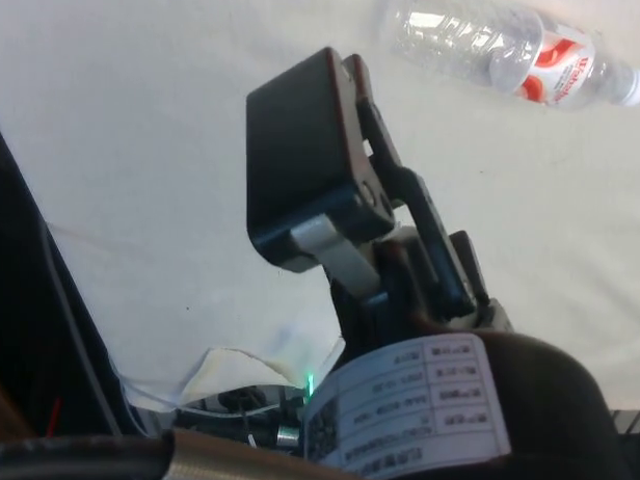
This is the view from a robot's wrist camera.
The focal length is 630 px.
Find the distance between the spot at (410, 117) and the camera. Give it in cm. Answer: approximately 58.8 centimeters
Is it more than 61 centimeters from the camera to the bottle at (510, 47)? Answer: no
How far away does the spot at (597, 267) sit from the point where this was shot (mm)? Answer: approximately 742 millimeters
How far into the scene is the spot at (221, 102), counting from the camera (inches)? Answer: approximately 22.5 inches
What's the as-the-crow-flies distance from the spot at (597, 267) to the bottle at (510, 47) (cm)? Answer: approximately 36.8 centimeters
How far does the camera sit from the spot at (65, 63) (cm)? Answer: approximately 54.1 centimeters
